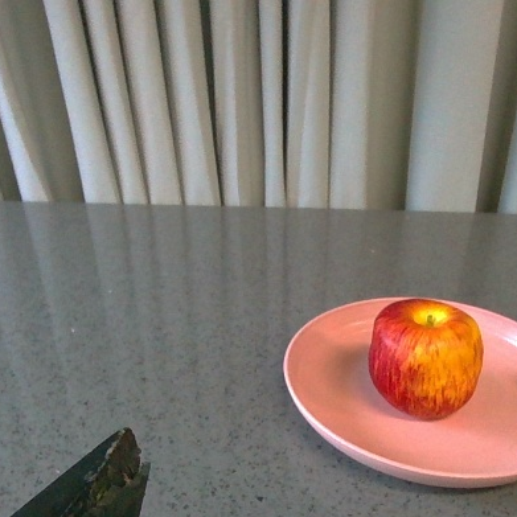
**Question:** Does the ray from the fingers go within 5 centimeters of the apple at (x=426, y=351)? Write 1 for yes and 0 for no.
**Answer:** 0

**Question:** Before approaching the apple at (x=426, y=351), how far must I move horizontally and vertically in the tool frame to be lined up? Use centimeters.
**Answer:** 6.0 right, 9.1 down

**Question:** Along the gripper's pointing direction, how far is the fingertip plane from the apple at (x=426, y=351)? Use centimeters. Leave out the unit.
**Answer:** 17.1

